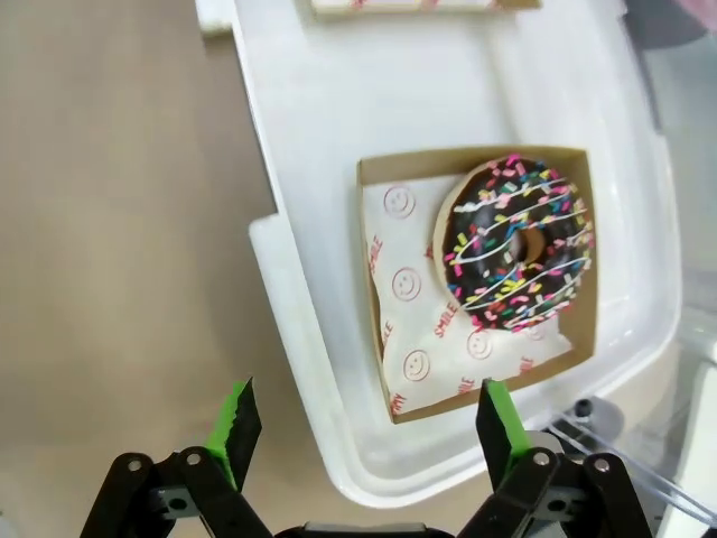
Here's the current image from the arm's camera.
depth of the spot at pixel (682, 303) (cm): 28.0
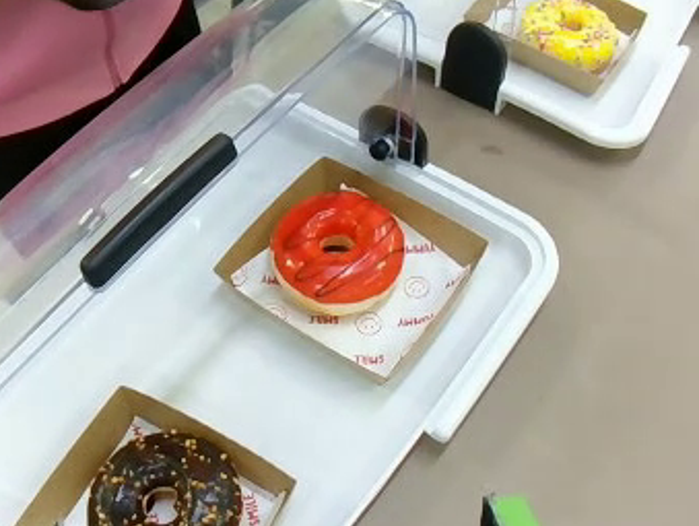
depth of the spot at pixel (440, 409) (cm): 44.9
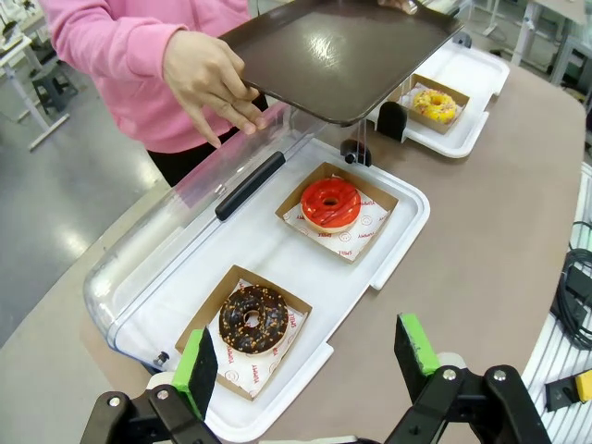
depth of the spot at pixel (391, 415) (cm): 36.7
